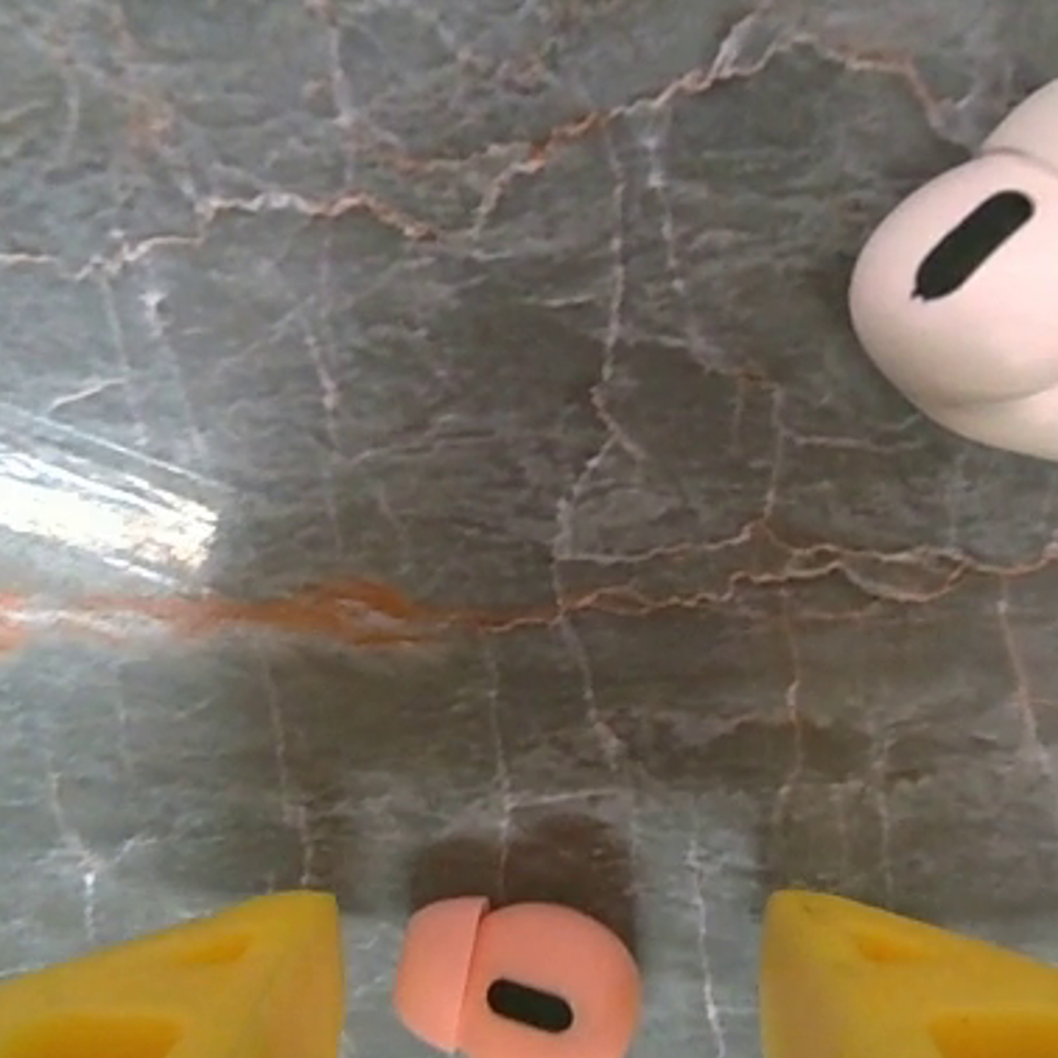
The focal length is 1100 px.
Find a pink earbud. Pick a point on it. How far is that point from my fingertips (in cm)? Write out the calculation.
Where the fingertips would meet: pixel (553, 939), depth ≈ 9.3 cm
Pink earbud: pixel (527, 986), depth ≈ 9.3 cm
Forward = object depth − fingertip depth = 9.3 − 9.3 = 0.0 cm
Right of the fingertips ≈ -0.2 cm
Down from the fingertips ≈ 0.4 cm
Total distance = √(forward² + right² + down²) = √(0.0² + (-0.2)² + 0.4²) = 0.4 cm
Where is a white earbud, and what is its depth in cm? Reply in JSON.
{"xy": [995, 286], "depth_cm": 6.2}
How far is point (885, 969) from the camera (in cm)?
7.5
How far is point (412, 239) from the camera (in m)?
0.08
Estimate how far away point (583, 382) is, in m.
0.08
